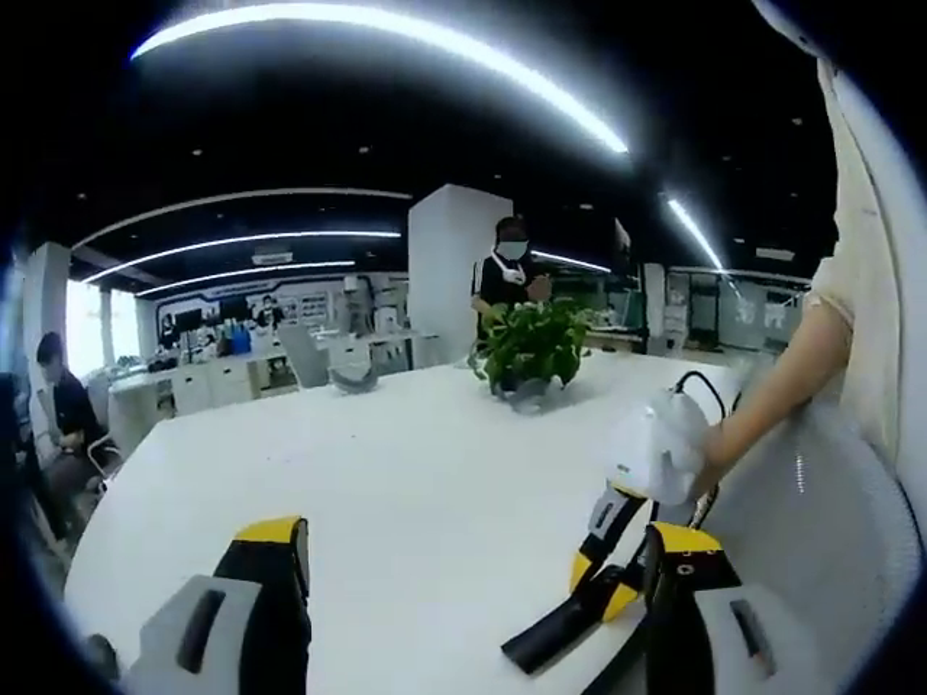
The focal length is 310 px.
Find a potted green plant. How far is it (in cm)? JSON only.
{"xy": [532, 339], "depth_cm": 81.8}
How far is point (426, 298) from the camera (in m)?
3.17
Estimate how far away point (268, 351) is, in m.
2.27
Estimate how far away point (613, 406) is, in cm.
76.4
